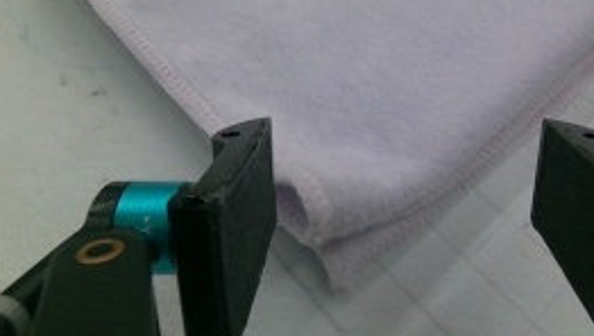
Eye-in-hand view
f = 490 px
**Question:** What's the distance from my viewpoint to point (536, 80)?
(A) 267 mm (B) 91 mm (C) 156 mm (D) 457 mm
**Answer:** (C) 156 mm

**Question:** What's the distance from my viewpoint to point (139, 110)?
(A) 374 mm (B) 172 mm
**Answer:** (B) 172 mm

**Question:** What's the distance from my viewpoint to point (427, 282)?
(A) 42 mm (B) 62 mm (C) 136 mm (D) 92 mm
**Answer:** (C) 136 mm

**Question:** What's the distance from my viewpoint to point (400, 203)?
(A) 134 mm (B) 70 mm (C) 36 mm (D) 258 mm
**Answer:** (A) 134 mm

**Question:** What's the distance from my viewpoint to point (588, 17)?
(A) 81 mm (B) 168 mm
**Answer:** (B) 168 mm

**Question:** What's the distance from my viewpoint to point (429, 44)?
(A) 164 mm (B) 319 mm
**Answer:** (A) 164 mm

